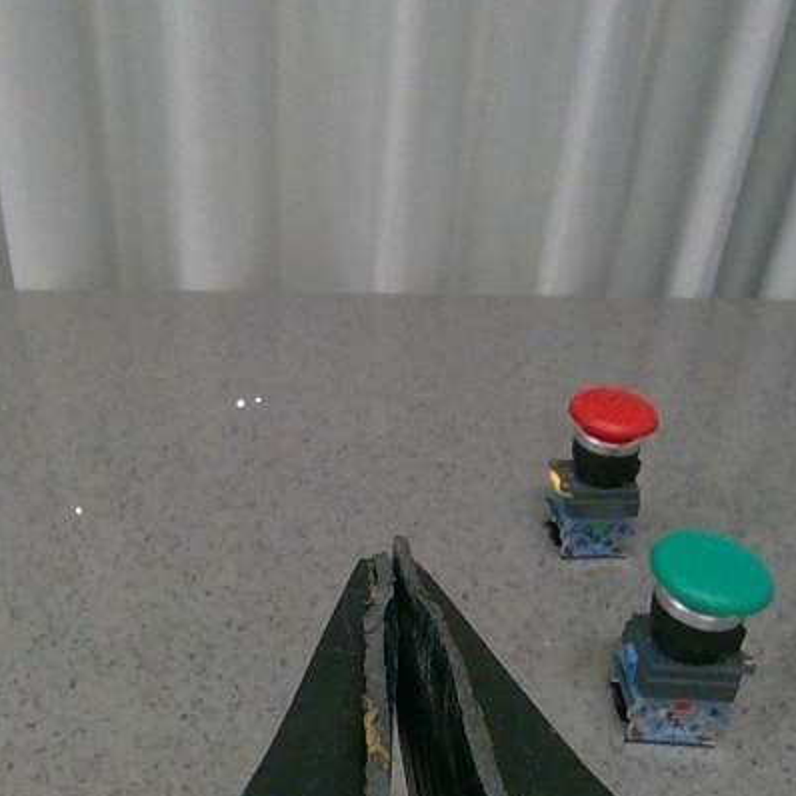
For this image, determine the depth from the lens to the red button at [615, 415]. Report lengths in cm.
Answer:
around 35.1 cm
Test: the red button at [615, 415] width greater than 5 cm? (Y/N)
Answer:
N
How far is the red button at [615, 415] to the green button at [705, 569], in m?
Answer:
around 0.099 m
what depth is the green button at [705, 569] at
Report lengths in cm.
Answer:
around 26.7 cm
